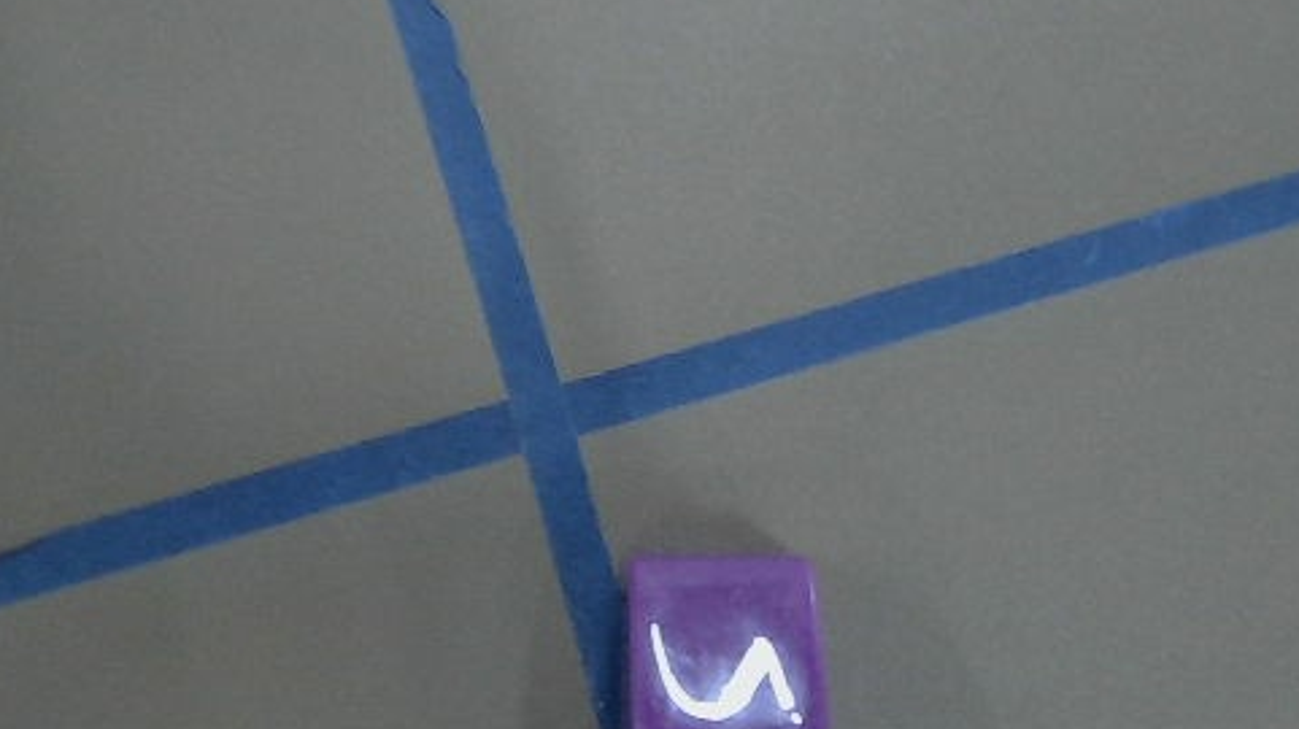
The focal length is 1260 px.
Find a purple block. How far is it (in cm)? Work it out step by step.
Location: (727, 676)
Edge pixels: (630, 720), (827, 720)
Apparent size = 827 − 630 = 197 px
True size ≈ 3.0 cm
Distance from the camera = focal length × true size / apparent size = 1260 × 3.0 / 197 = 19.2 cm
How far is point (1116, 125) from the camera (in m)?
0.246
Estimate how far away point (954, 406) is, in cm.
23.5
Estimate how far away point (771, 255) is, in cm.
23.7
